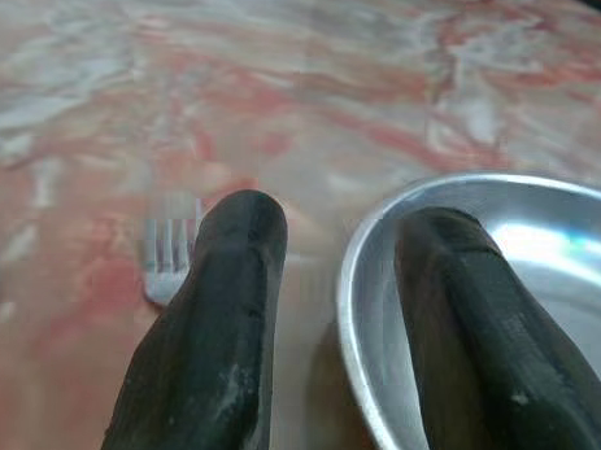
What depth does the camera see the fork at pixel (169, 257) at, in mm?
Its depth is about 214 millimetres.
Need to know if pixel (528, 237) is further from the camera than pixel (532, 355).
yep
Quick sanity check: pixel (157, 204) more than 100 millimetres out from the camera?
yep
